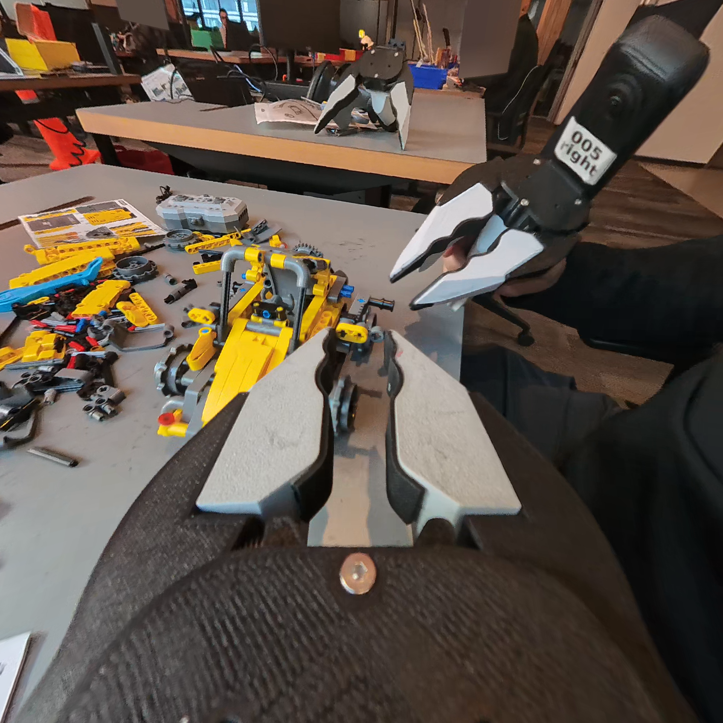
Input: Between the black axle pin located at [377, 302] and the booklet located at [86, 223], what's the distance? A rough figure will do.
Output: 472 millimeters
Input: which of the yellow connector located at [351, 332] and the black axle pin located at [377, 302] does the camera see from farther away
Output: The black axle pin
Input: Which is the closer of the two, the surface at [342, 224] or the grey battery box located at [201, 211]?
Output: The grey battery box located at [201, 211]
